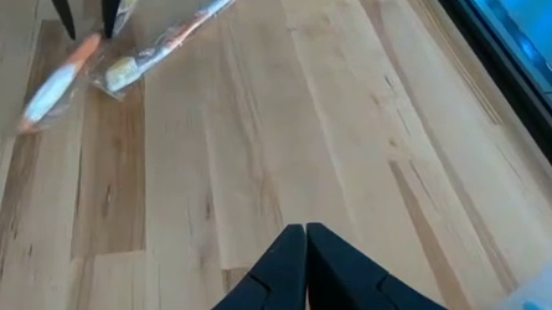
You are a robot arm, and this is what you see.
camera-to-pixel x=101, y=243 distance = 24.1 centimetres
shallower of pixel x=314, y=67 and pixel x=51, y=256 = Pixel x=51, y=256
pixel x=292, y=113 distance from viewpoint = 32.6 centimetres
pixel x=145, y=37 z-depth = 35.8 centimetres
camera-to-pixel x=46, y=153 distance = 27.4 centimetres
